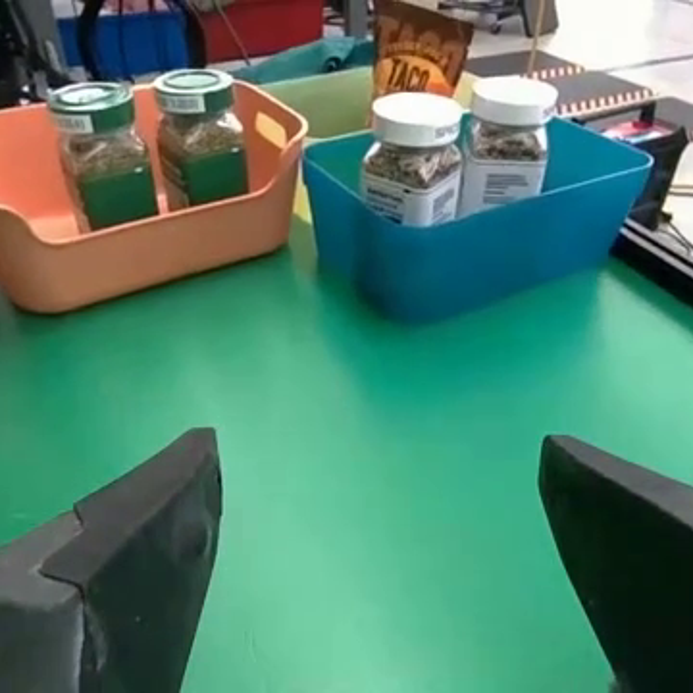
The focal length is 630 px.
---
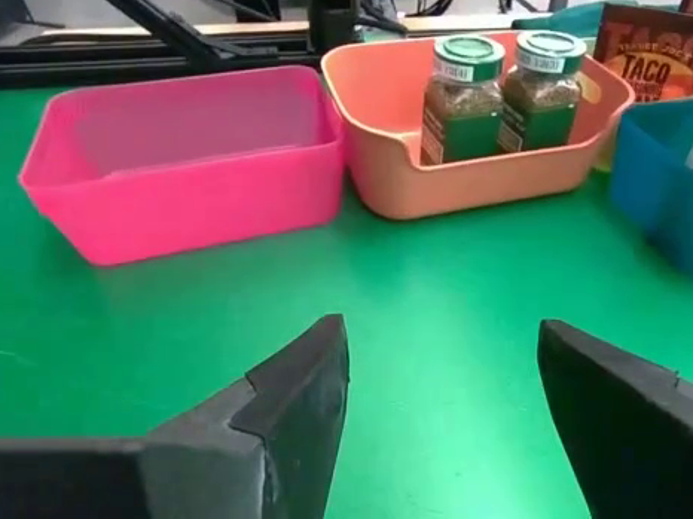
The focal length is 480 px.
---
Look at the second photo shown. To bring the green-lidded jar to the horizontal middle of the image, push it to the left.
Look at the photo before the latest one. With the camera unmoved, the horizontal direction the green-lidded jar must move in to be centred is right.
